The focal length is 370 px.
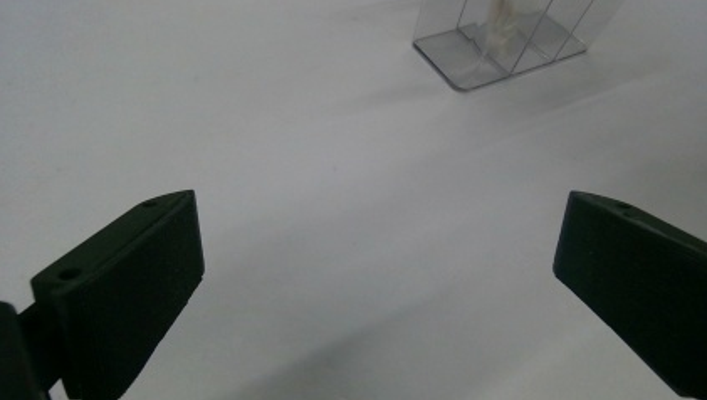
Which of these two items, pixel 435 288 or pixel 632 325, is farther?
pixel 435 288

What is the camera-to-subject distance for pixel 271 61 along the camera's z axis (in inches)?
9.23

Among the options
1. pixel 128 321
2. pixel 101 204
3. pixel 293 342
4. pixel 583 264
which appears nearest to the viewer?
pixel 128 321

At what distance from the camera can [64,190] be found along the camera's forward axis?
0.172 metres

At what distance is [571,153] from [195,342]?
218 mm

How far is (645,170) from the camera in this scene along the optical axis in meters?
0.209

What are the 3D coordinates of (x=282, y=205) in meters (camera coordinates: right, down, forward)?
(-0.034, 0.003, 0.177)

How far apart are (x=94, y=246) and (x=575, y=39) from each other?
30.0 cm

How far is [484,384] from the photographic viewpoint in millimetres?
141

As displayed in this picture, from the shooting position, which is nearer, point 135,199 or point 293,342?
point 293,342

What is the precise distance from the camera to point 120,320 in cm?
6.3

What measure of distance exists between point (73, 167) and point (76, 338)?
16.1 cm

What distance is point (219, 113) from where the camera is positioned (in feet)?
0.679

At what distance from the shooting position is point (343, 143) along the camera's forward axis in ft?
0.663

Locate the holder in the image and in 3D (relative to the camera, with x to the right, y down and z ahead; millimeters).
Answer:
(509, 39), at (94, -97, 218)

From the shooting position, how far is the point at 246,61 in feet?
0.763

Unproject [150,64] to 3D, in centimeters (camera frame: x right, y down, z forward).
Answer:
(-12.5, -8.4, 22.4)

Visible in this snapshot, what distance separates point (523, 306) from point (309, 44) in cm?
20.4
